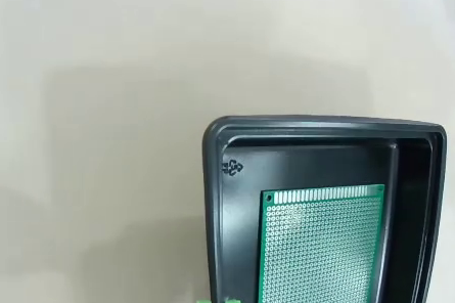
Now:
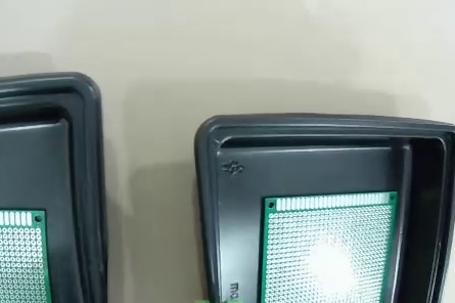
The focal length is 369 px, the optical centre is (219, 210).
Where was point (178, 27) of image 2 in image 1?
out of view
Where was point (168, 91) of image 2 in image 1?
out of view
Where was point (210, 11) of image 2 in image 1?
out of view
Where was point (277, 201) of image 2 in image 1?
moved
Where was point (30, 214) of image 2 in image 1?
out of view
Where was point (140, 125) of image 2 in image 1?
out of view
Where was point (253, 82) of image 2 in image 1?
out of view
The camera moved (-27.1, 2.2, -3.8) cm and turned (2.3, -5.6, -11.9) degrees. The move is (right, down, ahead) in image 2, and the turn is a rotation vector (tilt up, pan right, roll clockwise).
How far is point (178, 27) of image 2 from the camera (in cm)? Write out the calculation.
Same point in image 1: out of view, so can't triangulate
Depth: about 14.2 cm
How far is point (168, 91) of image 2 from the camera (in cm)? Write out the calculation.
Same point in image 1: out of view, so can't triangulate
Depth: about 14.7 cm
